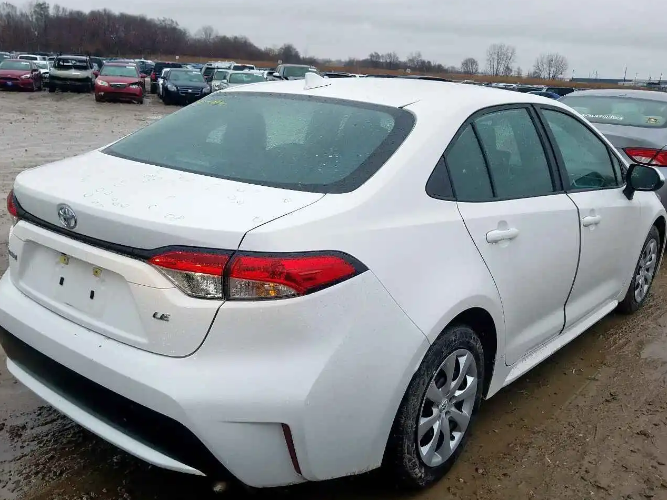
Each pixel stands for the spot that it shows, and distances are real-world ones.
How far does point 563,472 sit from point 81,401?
2.12m

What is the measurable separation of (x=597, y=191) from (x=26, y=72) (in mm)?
29555

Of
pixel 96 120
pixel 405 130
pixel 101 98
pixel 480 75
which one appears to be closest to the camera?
pixel 405 130

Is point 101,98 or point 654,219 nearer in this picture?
point 654,219

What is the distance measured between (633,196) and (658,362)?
108 cm

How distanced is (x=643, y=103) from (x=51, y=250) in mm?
6747

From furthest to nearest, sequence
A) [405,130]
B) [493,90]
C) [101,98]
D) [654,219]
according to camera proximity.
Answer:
[101,98]
[654,219]
[493,90]
[405,130]

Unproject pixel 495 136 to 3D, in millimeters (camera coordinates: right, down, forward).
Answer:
(777, -544, 3185)

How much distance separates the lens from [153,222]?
215cm

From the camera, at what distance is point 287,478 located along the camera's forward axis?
88.1 inches

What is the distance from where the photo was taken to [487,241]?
282cm

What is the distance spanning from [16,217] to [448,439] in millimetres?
2053

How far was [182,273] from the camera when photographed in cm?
210

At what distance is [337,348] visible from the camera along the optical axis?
7.10 ft

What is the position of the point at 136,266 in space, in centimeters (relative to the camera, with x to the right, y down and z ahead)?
(-66, 5, 217)

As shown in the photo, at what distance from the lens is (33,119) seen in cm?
1803

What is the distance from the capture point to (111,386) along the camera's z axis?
7.29ft

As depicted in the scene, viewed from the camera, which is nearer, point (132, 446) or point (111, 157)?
point (132, 446)

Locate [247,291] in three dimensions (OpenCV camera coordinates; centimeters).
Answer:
(-27, 13, 208)

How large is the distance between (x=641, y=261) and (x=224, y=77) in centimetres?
2576

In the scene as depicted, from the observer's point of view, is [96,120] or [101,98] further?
[101,98]

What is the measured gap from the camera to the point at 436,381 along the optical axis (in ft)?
8.84

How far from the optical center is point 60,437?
3039mm
